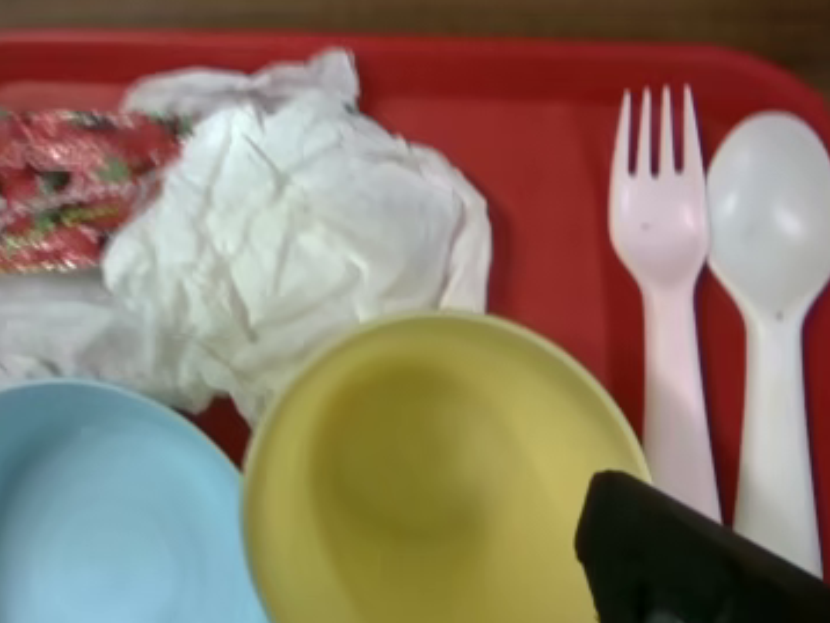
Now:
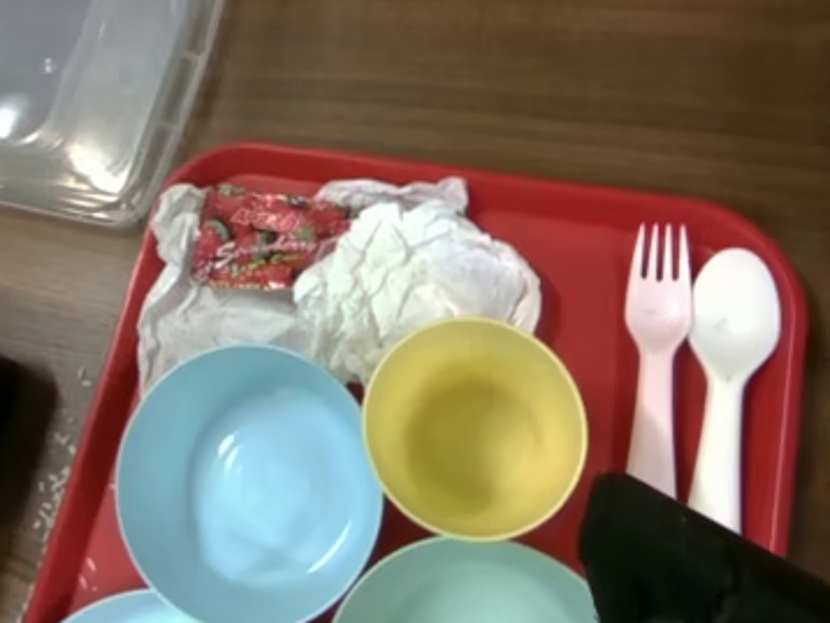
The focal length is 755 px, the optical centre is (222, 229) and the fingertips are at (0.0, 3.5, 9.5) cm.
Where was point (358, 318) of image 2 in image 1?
[213, 300]
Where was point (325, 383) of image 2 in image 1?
[172, 422]
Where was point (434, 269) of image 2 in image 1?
[322, 204]
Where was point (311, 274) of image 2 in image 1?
[130, 238]
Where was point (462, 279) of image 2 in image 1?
[369, 214]
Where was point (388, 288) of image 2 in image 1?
[254, 244]
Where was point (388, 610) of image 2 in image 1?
out of view
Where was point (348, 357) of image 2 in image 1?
[206, 365]
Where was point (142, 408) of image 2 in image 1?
out of view
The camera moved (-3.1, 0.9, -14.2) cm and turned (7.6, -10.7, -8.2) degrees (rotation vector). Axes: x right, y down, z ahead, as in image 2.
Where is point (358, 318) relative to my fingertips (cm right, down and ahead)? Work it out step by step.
Match in image 1: (213, 300)
Lens distortion: small
Corrected for the turn = (213, 300) rotated by (-7.6, 10.7, 8.2) degrees = (339, 413)
Parallax in y = 413 - 318 = 95 px
Pixels from centre = 413 - 229 = 184 px
Depth = (focal length * move down - pixels from centre * move ahead) / parallax = (755 * 0.9 - 184 * (-14.2)) / 95 = (679.5 - (-2612.8)) / 95 = 3292.3 / 95 = 34.7 cm
Right of the camera = (x - centre x) * depth / focal length = (358 - 222) * 34.7 / 755 = 6.3 cm
Down from the camera = (y - centre y) * depth / focal length = (318 - 229) * 34.7 / 755 = 4.1 cm
From the fingertips = (right, down, depth) - fingertips = (6.3, 4.1, 34.7) - (0.0, 3.5, 9.5) = (6.3, 0.6, 25.2) cm
Between the fingers? no
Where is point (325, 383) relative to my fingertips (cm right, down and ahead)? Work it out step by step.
Match in image 1: (172, 422)
Lens distortion: small
Corrected for the turn = (172, 422) rotated by (-7.6, 10.7, 8.2) degrees = (278, 534)
Parallax in y = 534 - 383 = 151 px
Pixels from centre = 534 - 229 = 305 px
Depth = (focal length * move down - pixels from centre * move ahead) / parallax = (755 * 0.9 - 305 * (-14.2)) / 151 = (679.5 - (-4331)) / 151 = 5010.5 / 151 = 33.2 cm
Right of the camera = (x - centre x) * depth / focal length = (325 - 222) * 33.2 / 755 = 4.5 cm
Down from the camera = (y - centre y) * depth / focal length = (383 - 229) * 33.2 / 755 = 6.8 cm
From the fingertips = (right, down, depth) - fingertips = (4.5, 6.8, 33.2) - (0.0, 3.5, 9.5) = (4.5, 3.3, 23.7) cm
Between the fingers? no
